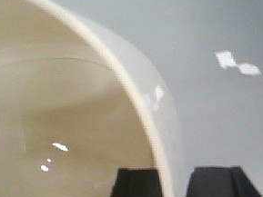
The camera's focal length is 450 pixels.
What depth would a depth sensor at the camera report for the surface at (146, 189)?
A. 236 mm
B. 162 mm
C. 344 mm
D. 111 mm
D
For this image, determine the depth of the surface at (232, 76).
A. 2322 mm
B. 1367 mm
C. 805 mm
B
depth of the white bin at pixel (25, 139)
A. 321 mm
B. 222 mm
B
